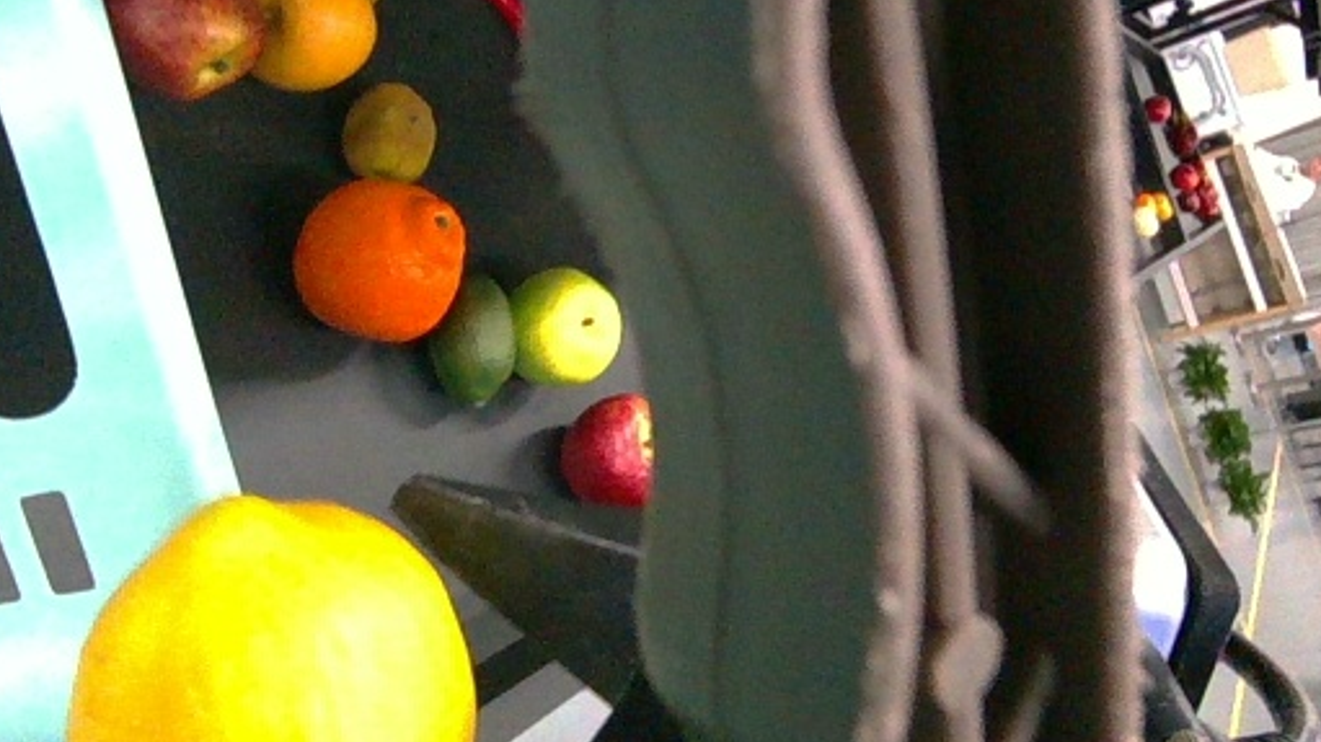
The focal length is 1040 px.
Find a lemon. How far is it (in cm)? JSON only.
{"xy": [567, 316], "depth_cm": 65.1}
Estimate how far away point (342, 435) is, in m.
0.56
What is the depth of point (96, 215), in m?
0.19
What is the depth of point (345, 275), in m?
0.52
